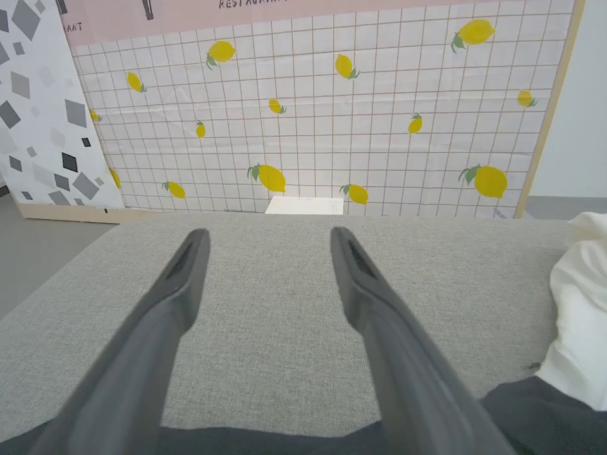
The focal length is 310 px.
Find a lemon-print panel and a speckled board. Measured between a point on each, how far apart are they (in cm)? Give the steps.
Lemon-print panel: pixel (331, 126), depth ~ 84.9 cm
Speckled board: pixel (20, 95), depth ~ 104.5 cm
Difference across the image ~ 102.9 cm
Depth difference = 104.5 - 84.9 = 19.6 cm
Distance = sqrt(difference across the image**2 + depth difference**2) = sqrt(102.9**2 + 19.6**2) = 104.8 cm
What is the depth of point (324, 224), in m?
0.41
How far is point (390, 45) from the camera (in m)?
0.72
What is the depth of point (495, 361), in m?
0.21
